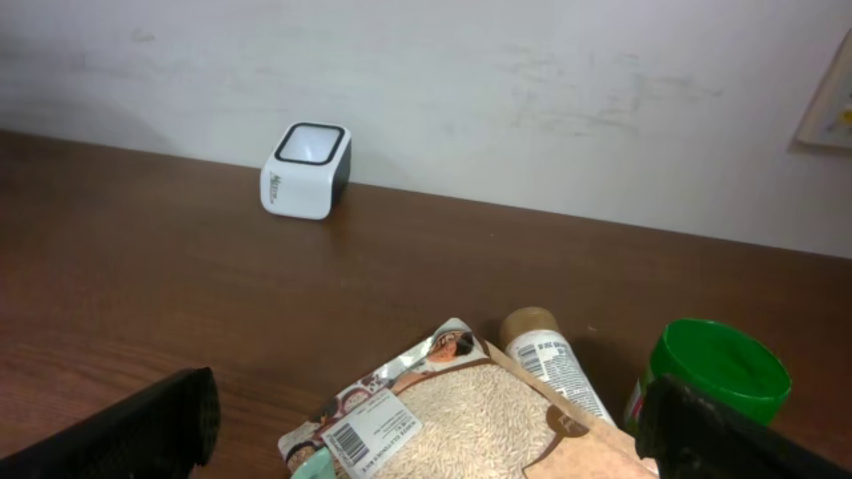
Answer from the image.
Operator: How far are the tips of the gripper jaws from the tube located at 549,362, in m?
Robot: 0.211 metres.
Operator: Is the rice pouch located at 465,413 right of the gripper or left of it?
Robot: Right.
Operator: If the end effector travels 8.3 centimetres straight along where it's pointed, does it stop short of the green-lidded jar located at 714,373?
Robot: Yep.
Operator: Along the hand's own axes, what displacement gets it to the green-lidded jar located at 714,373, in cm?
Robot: Right by 16.2 centimetres / down by 9.6 centimetres / forward by 11.5 centimetres.
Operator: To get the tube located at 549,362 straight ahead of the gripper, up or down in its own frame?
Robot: Down.
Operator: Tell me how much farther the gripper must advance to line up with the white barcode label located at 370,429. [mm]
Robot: 116 millimetres.
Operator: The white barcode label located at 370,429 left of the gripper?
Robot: Yep.
